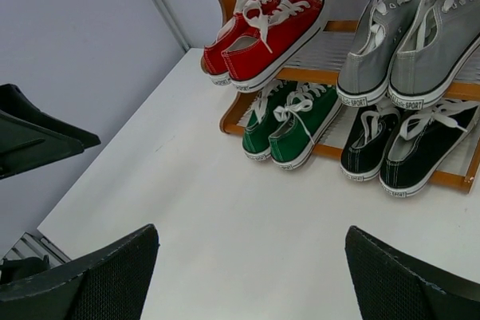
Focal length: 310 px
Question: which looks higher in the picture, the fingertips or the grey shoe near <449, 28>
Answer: The grey shoe near <449, 28>

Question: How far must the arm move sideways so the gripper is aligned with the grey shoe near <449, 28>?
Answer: Right 22.0 cm

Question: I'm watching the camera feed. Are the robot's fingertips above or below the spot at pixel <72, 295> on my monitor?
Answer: Above

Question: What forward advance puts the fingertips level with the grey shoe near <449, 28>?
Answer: 28.4 cm

